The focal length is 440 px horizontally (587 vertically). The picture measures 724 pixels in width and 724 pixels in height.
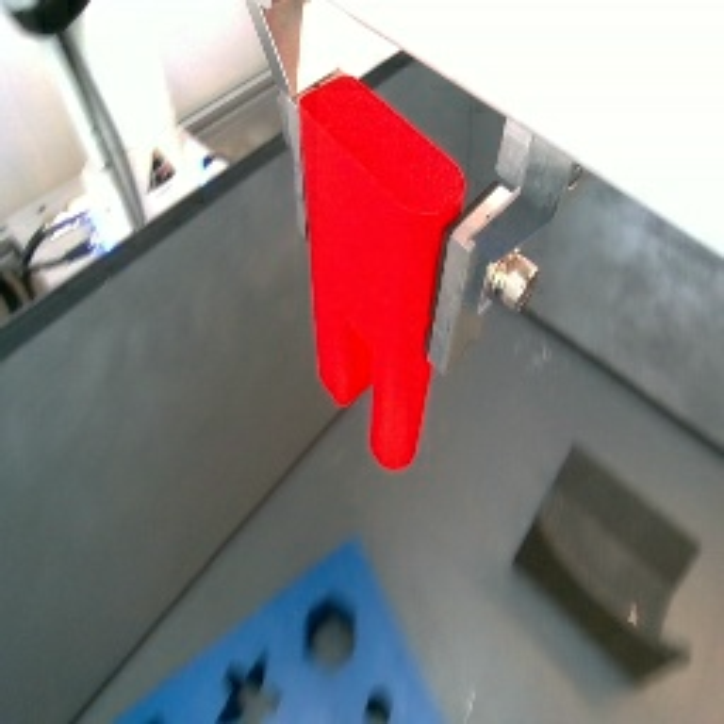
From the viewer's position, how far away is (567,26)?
6.5 cm

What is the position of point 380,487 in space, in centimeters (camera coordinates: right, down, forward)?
(2.8, 9.5, 45.7)

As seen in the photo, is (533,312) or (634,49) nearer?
(634,49)

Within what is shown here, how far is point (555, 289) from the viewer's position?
543 millimetres

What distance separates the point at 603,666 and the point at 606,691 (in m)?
0.015

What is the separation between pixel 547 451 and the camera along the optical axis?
0.474 m

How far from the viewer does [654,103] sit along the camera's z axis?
0.061 meters

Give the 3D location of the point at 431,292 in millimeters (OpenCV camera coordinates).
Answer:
(21, -15, 122)

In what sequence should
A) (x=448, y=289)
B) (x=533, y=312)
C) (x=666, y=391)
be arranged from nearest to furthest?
(x=448, y=289) → (x=666, y=391) → (x=533, y=312)

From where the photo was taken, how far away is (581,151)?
7.0 cm

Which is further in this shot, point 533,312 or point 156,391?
point 533,312

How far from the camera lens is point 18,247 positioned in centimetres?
64.9

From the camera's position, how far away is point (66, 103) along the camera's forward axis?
18.72 inches

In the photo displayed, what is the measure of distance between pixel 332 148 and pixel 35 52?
852 mm

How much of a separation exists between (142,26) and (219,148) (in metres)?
0.512

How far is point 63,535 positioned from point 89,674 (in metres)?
0.091

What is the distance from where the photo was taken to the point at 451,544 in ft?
1.402

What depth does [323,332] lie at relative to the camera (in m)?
0.177

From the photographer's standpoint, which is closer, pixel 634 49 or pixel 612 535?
pixel 634 49

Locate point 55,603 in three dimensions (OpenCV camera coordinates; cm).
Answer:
(-23.9, 14.4, 35.1)

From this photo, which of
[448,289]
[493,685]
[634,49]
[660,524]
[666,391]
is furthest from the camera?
[666,391]

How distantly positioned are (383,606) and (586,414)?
29.6cm

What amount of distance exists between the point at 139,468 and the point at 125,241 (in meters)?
0.153
